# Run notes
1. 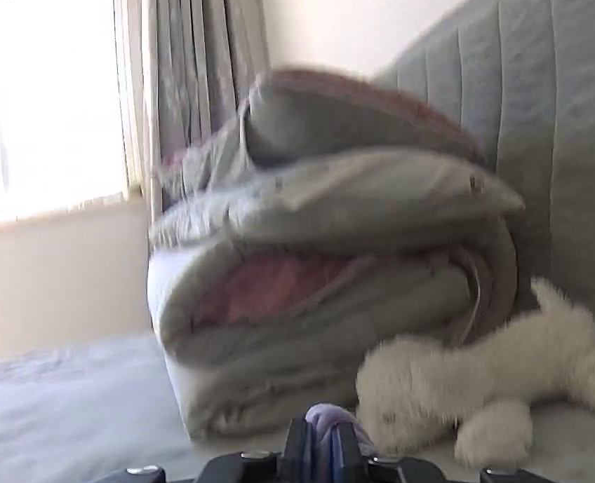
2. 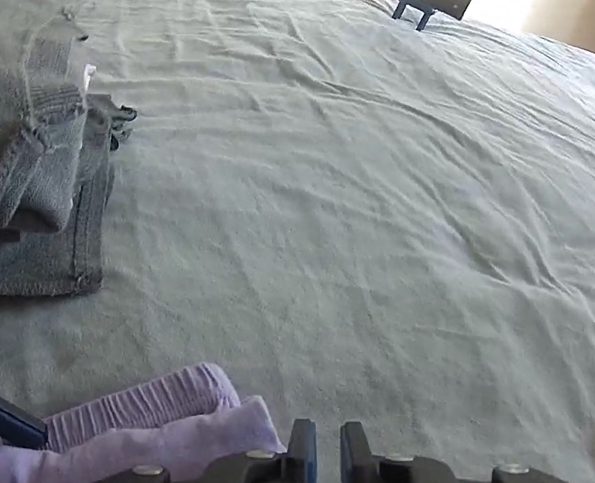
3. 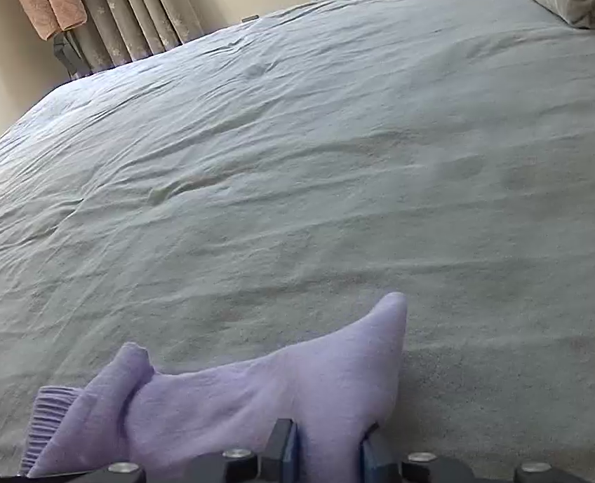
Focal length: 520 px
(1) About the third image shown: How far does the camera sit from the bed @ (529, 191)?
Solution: 300 millimetres.
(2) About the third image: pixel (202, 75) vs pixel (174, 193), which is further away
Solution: Pixel (202, 75).
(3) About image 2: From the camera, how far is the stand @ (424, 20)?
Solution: 919 millimetres.
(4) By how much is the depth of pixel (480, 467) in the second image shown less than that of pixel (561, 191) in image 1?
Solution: 451 millimetres.
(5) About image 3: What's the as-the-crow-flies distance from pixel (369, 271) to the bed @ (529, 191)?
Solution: 114 millimetres.
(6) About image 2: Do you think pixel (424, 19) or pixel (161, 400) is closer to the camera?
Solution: Pixel (161, 400).
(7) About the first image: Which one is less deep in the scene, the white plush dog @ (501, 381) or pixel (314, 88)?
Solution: The white plush dog @ (501, 381).
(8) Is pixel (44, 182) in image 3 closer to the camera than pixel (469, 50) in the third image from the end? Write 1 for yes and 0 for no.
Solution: 1
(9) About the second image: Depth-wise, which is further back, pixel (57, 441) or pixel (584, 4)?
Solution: Pixel (584, 4).
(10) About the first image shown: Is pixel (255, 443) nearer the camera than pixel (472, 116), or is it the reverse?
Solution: Pixel (255, 443).
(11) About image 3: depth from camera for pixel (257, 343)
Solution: 271 millimetres.
